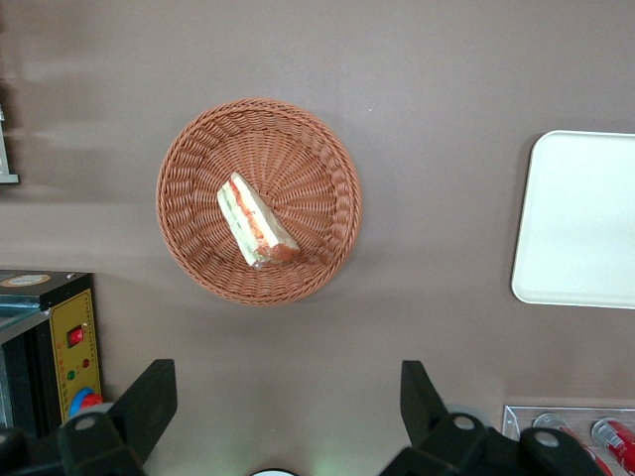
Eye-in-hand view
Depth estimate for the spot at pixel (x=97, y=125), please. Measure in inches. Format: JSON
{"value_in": 22.8}
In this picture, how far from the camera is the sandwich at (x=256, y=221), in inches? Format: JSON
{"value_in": 19.8}
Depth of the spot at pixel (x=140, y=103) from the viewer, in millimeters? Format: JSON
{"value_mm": 572}
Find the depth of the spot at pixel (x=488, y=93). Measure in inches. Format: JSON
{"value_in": 21.8}
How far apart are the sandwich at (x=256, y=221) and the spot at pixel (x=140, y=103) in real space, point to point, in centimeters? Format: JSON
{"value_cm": 26.8}
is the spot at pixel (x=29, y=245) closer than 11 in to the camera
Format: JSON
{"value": false}
